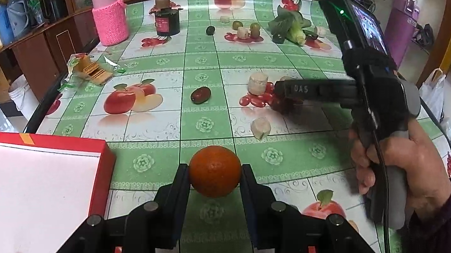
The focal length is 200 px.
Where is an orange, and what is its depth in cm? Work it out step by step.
Location: (214, 168)
Edges: (189, 171), (241, 171)
Apparent span = 241 - 189 = 52 px
Actual span ~ 3.0 cm
Depth = focal length * actual span / apparent span = 200 * 3.0 / 52 = 11.5 cm
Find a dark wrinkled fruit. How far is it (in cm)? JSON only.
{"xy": [201, 94], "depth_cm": 24.2}
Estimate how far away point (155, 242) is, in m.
0.064
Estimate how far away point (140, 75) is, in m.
0.298
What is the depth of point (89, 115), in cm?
23.5
